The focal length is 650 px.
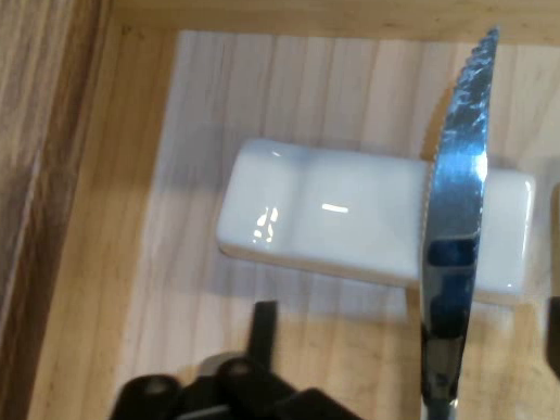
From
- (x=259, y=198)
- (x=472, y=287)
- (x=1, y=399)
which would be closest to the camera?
(x=1, y=399)

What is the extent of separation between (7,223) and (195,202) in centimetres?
11.5

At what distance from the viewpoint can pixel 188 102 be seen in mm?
270

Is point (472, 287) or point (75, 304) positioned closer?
point (472, 287)

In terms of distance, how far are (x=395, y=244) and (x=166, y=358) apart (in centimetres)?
9.8

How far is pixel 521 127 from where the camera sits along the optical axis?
240mm

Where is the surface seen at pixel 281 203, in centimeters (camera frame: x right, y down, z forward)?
(0.1, -0.2, 23.5)

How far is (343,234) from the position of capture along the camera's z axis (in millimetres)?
229

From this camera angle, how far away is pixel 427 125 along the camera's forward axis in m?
0.248

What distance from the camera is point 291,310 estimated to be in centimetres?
24.6

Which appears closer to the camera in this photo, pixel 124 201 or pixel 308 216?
pixel 308 216

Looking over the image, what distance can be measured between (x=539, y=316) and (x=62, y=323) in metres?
0.180

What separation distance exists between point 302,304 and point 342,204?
43 mm

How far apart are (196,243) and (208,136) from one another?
1.73 inches

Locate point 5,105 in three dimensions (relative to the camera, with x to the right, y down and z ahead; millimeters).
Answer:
(-64, -24, 156)

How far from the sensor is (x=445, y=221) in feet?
0.713

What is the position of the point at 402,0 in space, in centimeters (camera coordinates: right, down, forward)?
(4.2, -7.2, 22.5)

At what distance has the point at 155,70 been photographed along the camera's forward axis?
27.6cm

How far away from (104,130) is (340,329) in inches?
5.02

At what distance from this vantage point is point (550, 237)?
0.224 meters

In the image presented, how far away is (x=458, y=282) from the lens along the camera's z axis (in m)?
0.214

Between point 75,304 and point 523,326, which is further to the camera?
point 75,304

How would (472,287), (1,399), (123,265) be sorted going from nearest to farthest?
(1,399)
(472,287)
(123,265)
